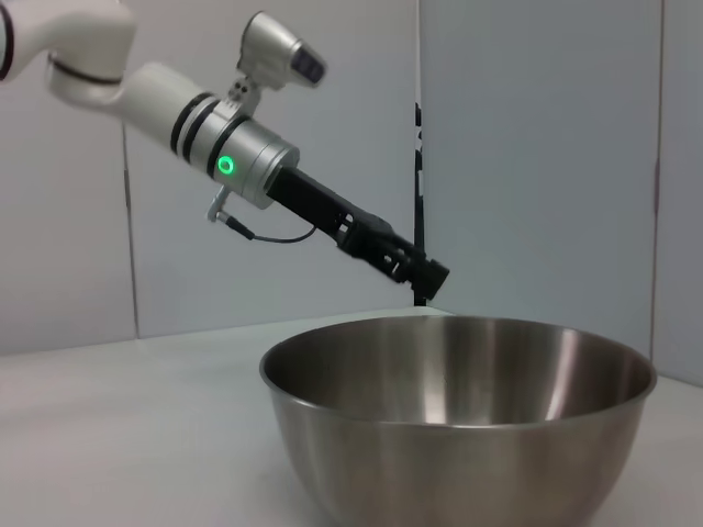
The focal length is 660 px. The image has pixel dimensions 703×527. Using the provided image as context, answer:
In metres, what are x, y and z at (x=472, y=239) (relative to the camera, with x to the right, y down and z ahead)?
(0.153, -0.034, 0.895)

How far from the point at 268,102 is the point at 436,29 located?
0.254 metres

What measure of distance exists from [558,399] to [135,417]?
0.342m

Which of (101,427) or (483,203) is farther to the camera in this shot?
(483,203)

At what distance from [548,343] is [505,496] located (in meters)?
0.173

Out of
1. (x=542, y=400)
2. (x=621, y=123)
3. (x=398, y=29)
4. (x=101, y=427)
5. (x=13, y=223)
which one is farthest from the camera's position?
(x=398, y=29)

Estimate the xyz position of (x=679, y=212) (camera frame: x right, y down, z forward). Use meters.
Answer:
(0.288, -0.047, 0.605)

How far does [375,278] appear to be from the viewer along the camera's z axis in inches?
38.77

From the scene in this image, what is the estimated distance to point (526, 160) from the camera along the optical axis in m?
0.778

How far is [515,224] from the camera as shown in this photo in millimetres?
808

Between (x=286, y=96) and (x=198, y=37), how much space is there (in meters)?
0.129

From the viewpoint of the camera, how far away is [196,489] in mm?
425

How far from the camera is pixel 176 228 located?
845mm

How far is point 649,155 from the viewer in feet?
2.050

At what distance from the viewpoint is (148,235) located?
0.831m

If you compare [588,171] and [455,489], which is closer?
[455,489]

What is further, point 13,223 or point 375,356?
point 13,223

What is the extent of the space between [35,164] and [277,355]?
512mm

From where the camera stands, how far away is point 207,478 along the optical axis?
0.439m

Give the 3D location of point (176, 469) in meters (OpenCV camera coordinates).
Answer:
(-0.124, 0.139, 0.454)

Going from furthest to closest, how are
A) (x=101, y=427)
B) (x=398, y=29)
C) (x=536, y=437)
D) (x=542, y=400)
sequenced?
(x=398, y=29), (x=101, y=427), (x=542, y=400), (x=536, y=437)

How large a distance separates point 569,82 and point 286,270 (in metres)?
0.436

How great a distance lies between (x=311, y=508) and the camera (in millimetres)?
397
